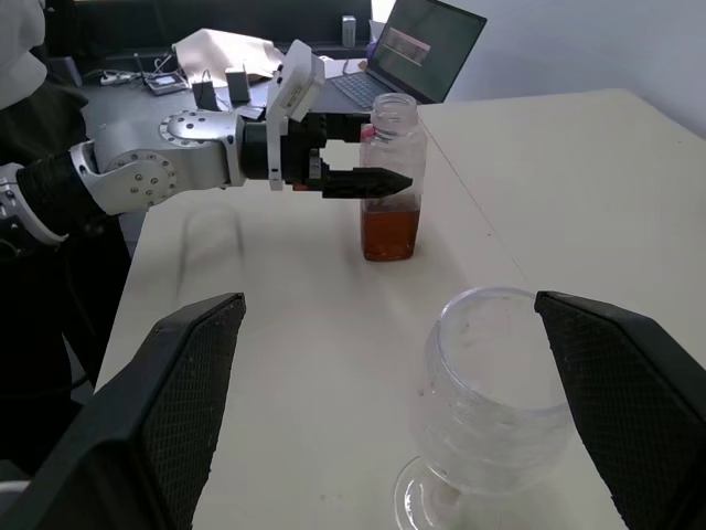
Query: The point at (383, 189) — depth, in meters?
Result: About 0.370 meters.
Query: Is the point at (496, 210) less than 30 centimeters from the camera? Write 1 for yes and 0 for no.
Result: 0
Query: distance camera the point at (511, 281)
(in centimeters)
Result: About 44.4 centimeters.
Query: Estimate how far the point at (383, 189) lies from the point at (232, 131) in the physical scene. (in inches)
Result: About 5.2 inches.
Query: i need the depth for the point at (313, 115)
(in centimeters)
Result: About 36.1 centimeters.
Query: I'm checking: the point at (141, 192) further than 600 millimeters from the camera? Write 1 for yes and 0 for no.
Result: 0
